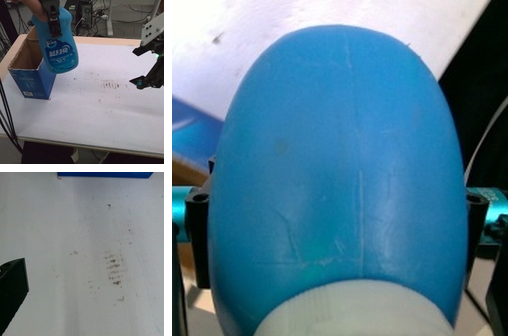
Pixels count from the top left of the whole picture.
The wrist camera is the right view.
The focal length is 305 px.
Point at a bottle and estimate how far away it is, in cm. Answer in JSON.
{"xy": [335, 161], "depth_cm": 6.4}
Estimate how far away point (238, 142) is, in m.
0.07
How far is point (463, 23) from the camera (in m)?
0.35
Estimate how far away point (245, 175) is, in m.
0.07
